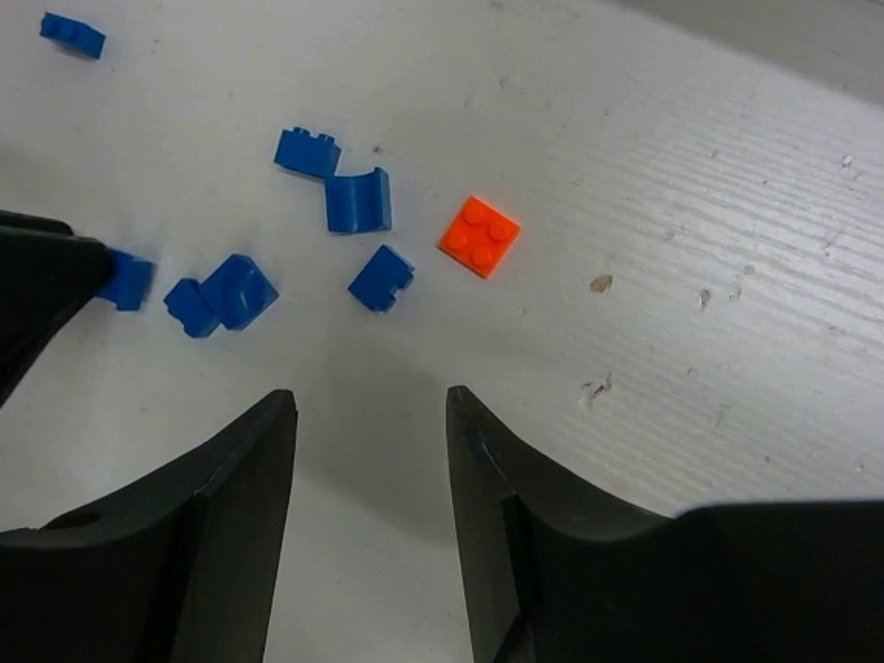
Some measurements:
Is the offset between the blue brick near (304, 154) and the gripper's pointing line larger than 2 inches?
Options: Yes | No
No
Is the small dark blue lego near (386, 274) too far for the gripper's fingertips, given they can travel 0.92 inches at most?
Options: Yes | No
Yes
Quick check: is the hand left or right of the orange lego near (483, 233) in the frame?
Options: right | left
left
